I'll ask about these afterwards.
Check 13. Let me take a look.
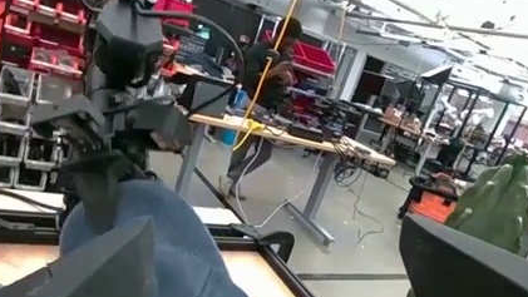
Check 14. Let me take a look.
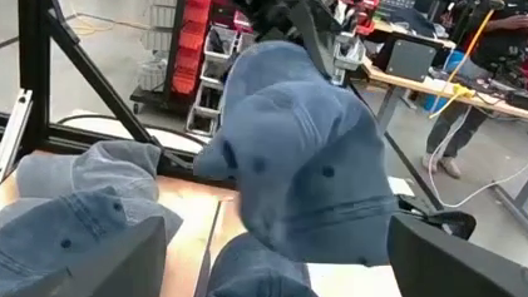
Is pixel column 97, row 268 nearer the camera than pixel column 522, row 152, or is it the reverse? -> pixel column 97, row 268
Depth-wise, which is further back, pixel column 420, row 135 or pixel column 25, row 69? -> pixel column 420, row 135
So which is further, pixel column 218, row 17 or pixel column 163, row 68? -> pixel column 163, row 68
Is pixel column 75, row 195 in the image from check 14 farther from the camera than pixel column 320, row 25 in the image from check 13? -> nope
